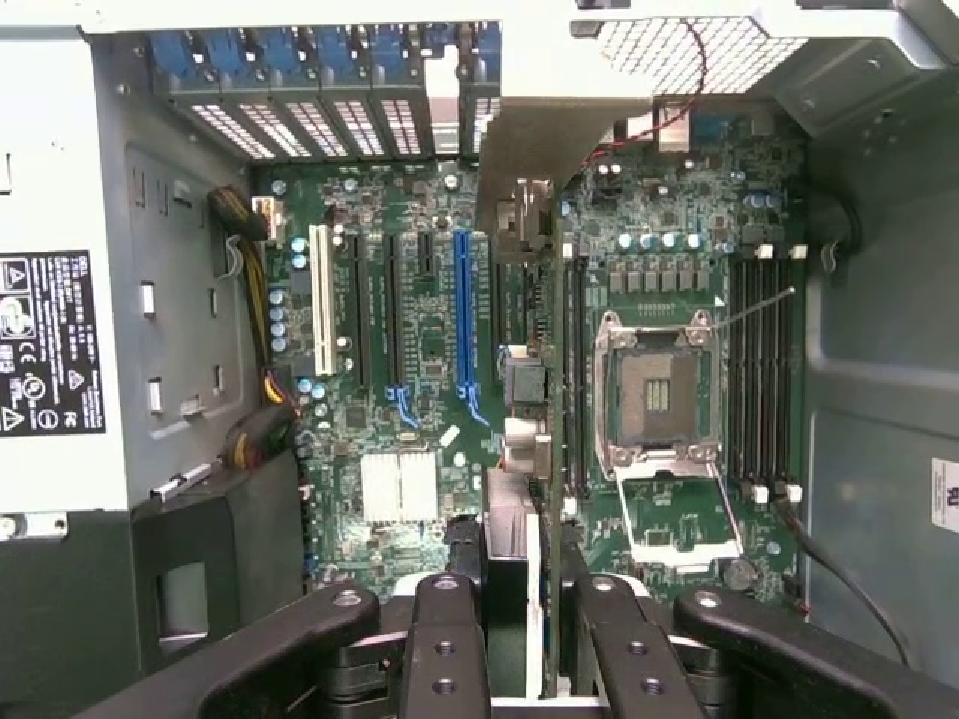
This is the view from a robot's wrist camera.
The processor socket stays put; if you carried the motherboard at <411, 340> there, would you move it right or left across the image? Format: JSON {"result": "right"}
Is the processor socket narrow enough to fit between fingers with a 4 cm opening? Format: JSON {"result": false}
